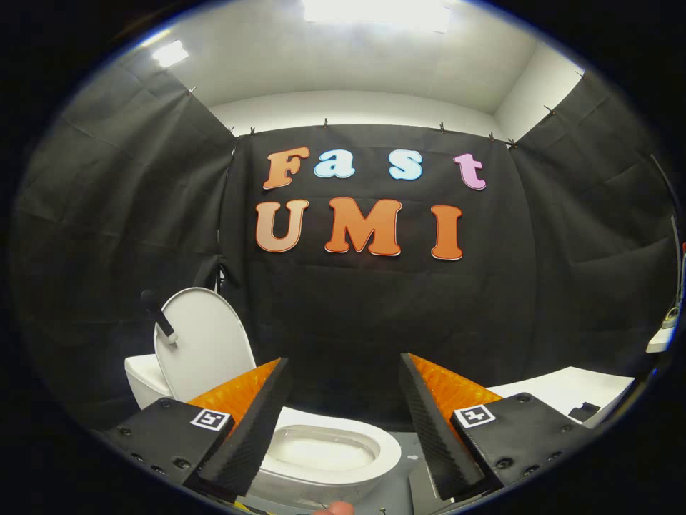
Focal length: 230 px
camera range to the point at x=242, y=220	1.39 m
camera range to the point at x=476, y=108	1.74 m
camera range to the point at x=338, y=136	1.38 m
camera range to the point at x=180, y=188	1.03 m
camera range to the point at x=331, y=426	0.54 m
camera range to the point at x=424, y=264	1.17 m
